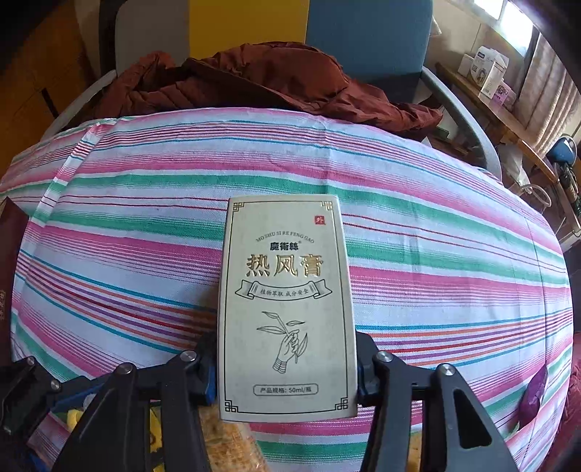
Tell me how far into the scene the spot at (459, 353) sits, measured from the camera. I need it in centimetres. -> 11.7 centimetres
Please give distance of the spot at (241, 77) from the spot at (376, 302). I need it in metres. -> 0.312 metres
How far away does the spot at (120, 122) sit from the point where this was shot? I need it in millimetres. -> 209 millimetres
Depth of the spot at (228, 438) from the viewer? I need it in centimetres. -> 7.9 centimetres
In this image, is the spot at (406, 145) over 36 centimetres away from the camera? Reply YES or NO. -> NO
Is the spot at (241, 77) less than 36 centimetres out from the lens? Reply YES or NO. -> YES
